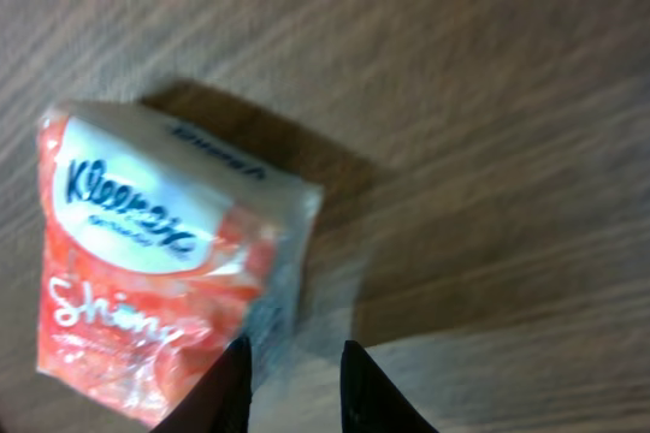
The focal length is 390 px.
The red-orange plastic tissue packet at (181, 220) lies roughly 1.7 in from the fingertips.
